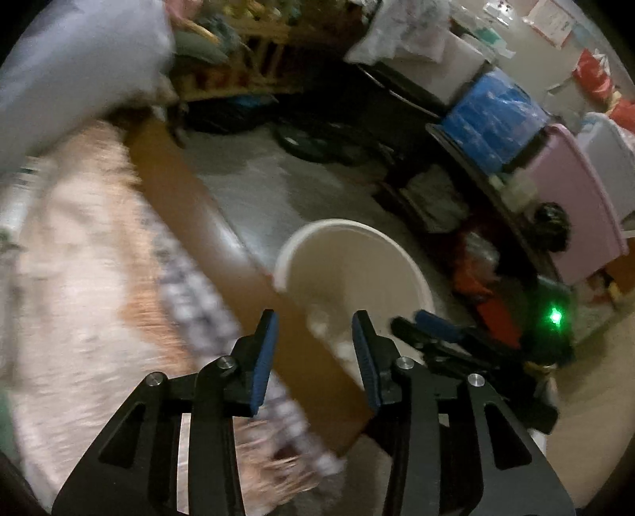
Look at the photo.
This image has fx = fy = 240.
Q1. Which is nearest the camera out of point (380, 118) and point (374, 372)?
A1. point (374, 372)

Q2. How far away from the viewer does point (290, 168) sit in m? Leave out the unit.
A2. 0.984

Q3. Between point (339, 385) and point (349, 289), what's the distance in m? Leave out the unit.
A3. 0.358

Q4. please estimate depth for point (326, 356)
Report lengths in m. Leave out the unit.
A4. 0.199

